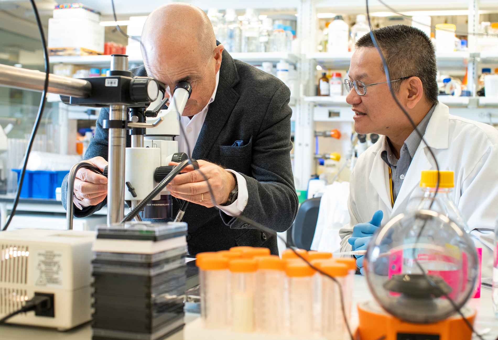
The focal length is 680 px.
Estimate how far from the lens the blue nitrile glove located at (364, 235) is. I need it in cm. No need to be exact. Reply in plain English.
The depth of the blue nitrile glove located at (364, 235) is 160 cm.
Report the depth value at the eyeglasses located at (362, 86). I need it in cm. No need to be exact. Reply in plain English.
The range from the camera to the eyeglasses located at (362, 86) is 192 cm.
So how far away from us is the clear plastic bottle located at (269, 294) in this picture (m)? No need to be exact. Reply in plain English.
Along the camera's viewing axis, the clear plastic bottle located at (269, 294) is 1.07 m out.
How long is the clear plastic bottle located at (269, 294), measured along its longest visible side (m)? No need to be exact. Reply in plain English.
In the real world, the longest dimension of the clear plastic bottle located at (269, 294) is about 0.12 m.
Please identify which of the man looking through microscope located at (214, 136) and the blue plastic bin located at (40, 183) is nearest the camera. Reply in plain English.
In the depth comparison of the man looking through microscope located at (214, 136) and the blue plastic bin located at (40, 183), the closer one is the man looking through microscope.
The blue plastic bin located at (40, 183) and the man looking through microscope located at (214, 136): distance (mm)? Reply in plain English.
The distance from the blue plastic bin located at (40, 183) to the man looking through microscope located at (214, 136) is 1560 mm.
